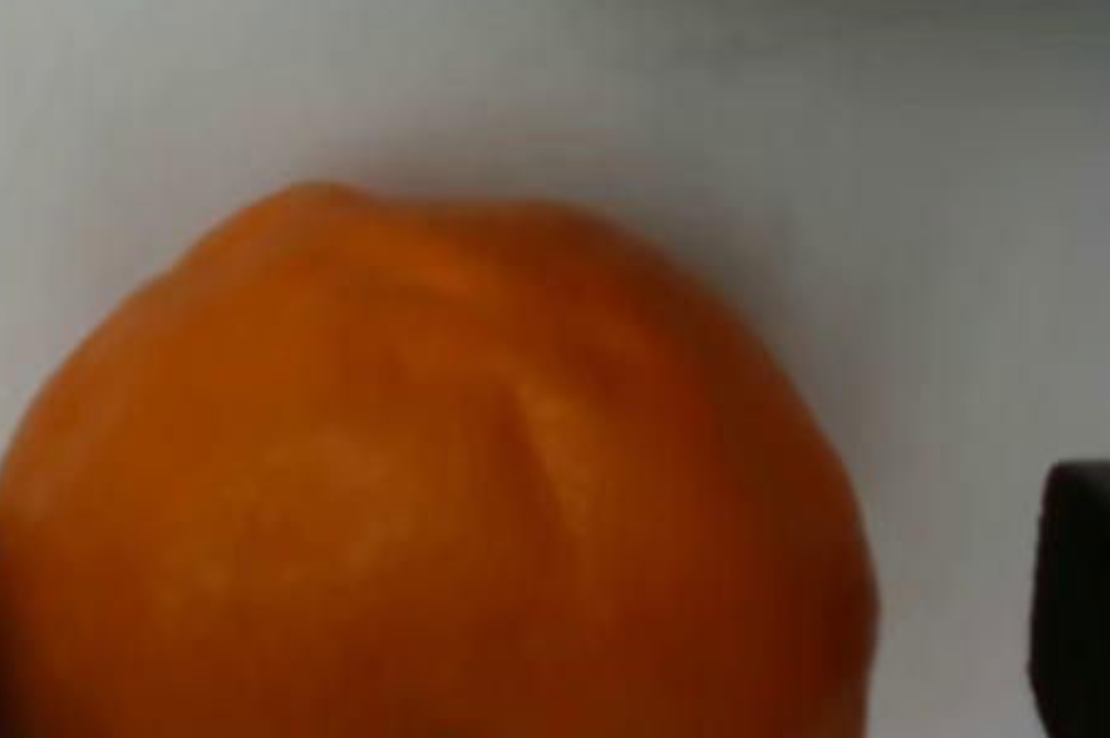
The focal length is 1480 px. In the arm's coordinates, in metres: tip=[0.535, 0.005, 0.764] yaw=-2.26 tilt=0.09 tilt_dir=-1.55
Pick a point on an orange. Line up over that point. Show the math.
Orange: pixel (427, 488)
Where the gripper would land: (505, 561)
Error right in the picture ≈ -0.007 m
Error up in the picture ≈ 0.012 m
Picture right, in the arm's axes = (cos(yaw), sin(yaw)) = (cos(-2.26), sin(-2.26)) = (-0.636, -0.772)
Picture up, in the arm's axes = (-sin(yaw), cos(yaw)) = (0.772, -0.636)
Move = error right · picture right + error up · picture up = -0.007 · (-0.636, -0.772) + 0.012 · (0.772, -0.636) = (0.014, -0.002) m
New position = tip + move = (0.535, 0.005) + (0.014, -0.002) = (0.549, 0.003) m
Distance to move = √(0.014² + (-0.002)²) = 0.014 m
Lined up before the move (within 0.02 m)? 0.014 < 0.02, so yes
